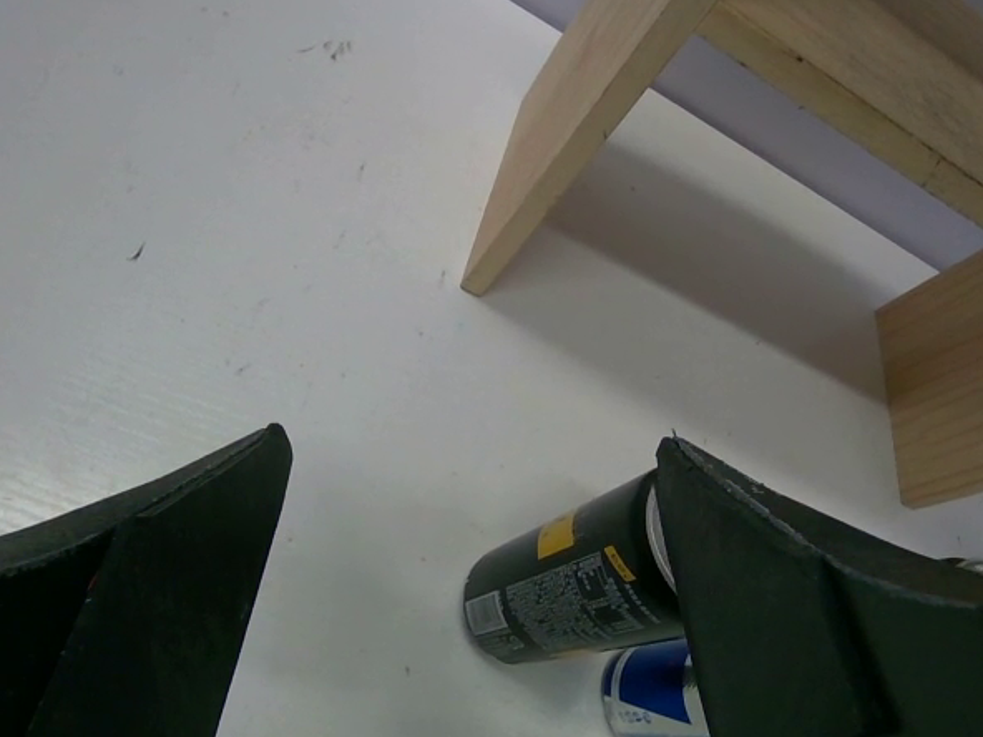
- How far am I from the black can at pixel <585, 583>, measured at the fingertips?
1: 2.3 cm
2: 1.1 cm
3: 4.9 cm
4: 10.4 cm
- 4: 10.4 cm
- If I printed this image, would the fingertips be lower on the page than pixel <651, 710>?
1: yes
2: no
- 2: no
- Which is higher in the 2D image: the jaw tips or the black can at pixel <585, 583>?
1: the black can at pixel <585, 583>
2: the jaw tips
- 2: the jaw tips
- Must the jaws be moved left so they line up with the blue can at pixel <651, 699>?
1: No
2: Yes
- 1: No
